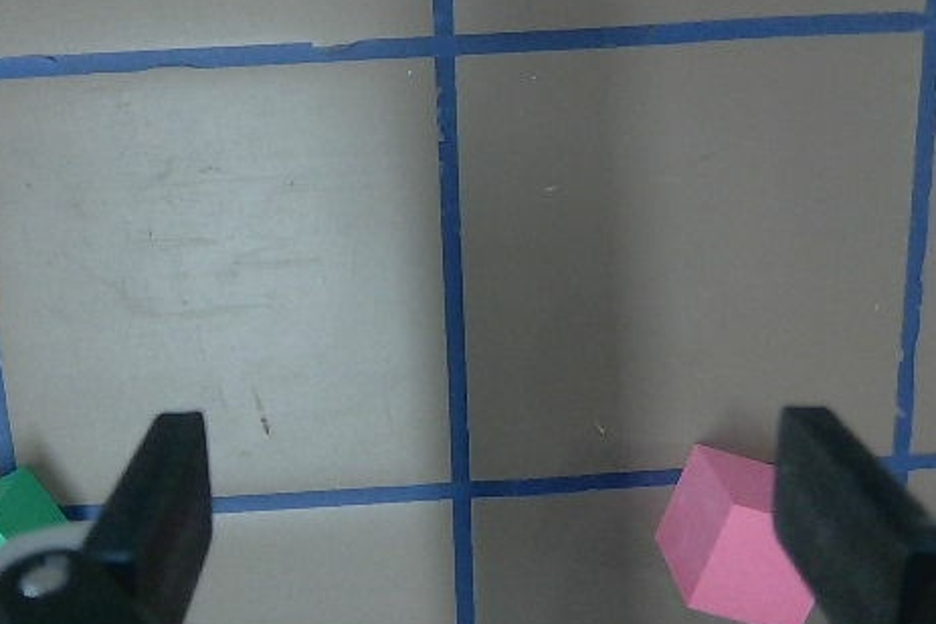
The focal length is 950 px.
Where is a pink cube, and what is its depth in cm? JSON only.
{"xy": [732, 568], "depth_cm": 45.7}
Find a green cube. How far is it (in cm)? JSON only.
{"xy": [13, 507], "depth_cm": 47.5}
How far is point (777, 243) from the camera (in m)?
0.484
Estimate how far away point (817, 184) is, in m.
0.478
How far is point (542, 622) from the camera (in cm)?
53.0
